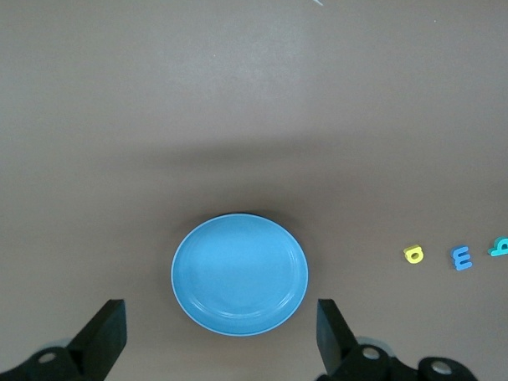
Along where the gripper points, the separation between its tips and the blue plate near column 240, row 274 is 315 mm.
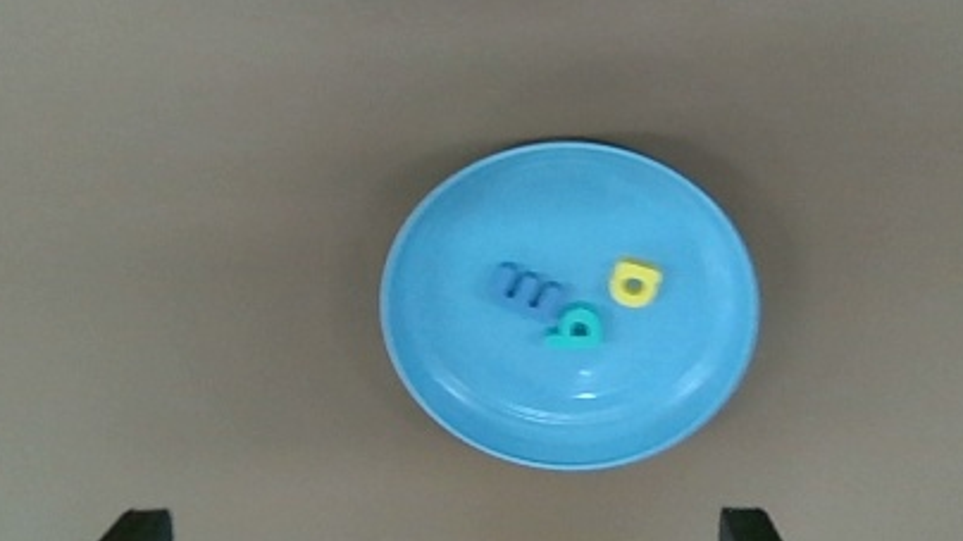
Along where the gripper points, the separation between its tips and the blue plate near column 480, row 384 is 354 mm.
